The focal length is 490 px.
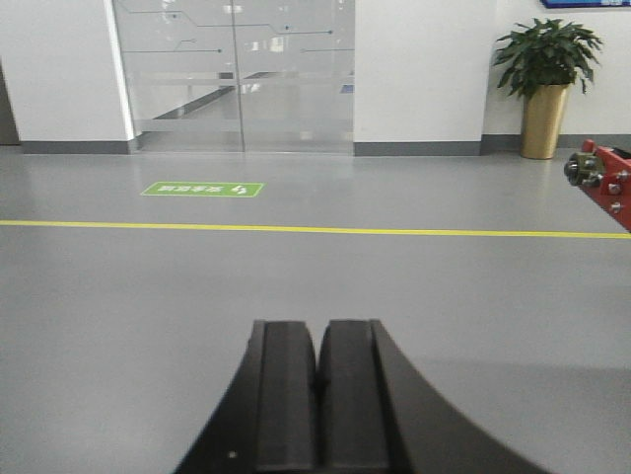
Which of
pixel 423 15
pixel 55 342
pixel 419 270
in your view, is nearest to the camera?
pixel 55 342

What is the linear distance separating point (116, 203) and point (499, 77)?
293.4 cm

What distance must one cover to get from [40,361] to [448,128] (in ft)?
10.224

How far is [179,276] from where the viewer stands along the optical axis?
6.629 feet

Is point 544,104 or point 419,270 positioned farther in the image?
point 544,104

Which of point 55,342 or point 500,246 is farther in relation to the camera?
point 500,246

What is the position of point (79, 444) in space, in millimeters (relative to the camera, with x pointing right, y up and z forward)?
(-595, -575, 1257)

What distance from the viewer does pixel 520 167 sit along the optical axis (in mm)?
3395

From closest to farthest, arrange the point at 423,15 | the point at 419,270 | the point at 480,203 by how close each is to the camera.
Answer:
the point at 419,270 → the point at 480,203 → the point at 423,15

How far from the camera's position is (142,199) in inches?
115.24

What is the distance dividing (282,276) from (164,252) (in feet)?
2.063

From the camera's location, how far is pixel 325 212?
105.94 inches

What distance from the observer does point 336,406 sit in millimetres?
104

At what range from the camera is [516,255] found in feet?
7.082

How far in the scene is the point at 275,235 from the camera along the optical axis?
247.0 cm

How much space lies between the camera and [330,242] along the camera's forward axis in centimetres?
235.7

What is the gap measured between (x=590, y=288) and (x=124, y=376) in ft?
5.662

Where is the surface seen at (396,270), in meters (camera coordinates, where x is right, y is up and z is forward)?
(0.353, -0.212, 2.047)

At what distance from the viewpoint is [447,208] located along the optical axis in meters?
2.743

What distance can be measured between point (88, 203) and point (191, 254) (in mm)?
1059

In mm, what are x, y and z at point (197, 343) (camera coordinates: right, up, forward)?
(-392, -421, 1669)

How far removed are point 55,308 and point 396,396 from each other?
208.7 cm

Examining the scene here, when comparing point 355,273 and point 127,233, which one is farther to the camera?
point 127,233
